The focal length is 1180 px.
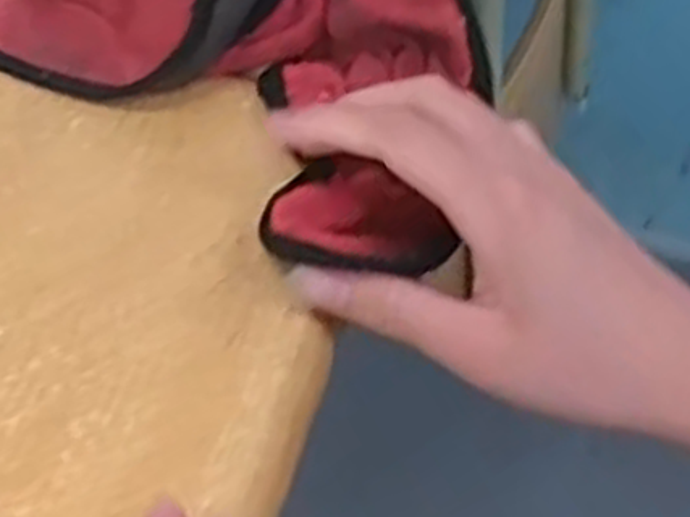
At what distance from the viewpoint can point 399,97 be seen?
0.357 m

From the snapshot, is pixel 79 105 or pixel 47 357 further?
pixel 79 105

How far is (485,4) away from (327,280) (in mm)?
277

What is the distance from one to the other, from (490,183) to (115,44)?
0.553ft

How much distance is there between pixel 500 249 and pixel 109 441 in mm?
124

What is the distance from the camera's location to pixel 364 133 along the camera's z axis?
1.119 ft

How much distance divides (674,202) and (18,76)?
92.6 cm

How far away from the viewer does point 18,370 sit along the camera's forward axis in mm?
347

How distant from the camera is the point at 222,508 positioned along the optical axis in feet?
1.064

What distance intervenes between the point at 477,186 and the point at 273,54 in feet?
0.425

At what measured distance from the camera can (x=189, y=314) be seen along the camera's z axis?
36.4 centimetres

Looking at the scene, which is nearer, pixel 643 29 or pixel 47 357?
pixel 47 357

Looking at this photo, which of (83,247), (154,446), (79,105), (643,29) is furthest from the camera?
(643,29)

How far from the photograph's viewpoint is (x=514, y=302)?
0.341m

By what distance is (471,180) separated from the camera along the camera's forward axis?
13.22 inches

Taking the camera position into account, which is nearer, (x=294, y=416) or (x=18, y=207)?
(x=294, y=416)

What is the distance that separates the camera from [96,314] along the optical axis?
0.362 m

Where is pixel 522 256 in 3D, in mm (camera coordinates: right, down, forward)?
(50, -1, 335)

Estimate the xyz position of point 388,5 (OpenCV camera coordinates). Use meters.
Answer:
(0.015, -0.088, 0.405)

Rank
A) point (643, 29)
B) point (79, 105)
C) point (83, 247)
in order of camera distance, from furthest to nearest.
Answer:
point (643, 29)
point (79, 105)
point (83, 247)

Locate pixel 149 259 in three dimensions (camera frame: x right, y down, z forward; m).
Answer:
(-0.063, 0.000, 0.377)

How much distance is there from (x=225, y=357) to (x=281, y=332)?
0.065 feet

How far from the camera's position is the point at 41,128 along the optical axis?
41.2 centimetres
